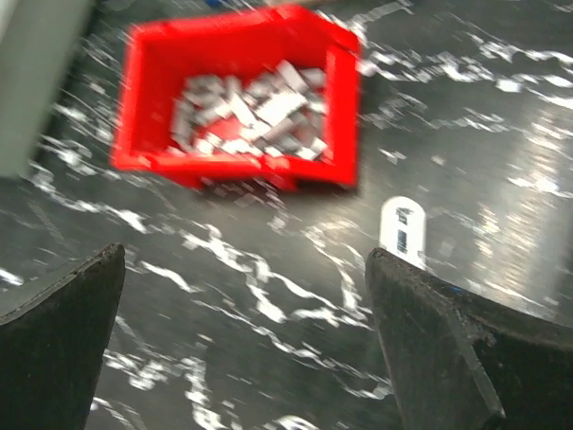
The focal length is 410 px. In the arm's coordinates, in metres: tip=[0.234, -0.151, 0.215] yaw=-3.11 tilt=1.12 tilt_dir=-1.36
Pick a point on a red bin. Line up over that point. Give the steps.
Red bin: pixel (232, 44)
Going straight down, the gripper lands at: (331, 277)
Error right in the picture ~ -0.061 m
Error up in the picture ~ 0.185 m
Picture right, in the arm's axes = (cos(yaw), sin(yaw)) = (cos(-3.11), sin(-3.11)) = (-1.000, -0.032)
Picture up, in the arm's axes = (-sin(yaw), cos(yaw)) = (0.032, -1.000)
Move = error right * picture right + error up * picture up = -0.061 * (-1.000, -0.032) + 0.185 * (0.032, -1.000) = (0.067, -0.183) m
Goal = tip + move = (0.234, -0.151) + (0.067, -0.183) = (0.301, -0.334) m
Length of the move = sqrt(0.067**2 + (-0.183)**2) = 0.195 m
Lined up already (within 0.02 m)? 0.195 >= 0.02, so no
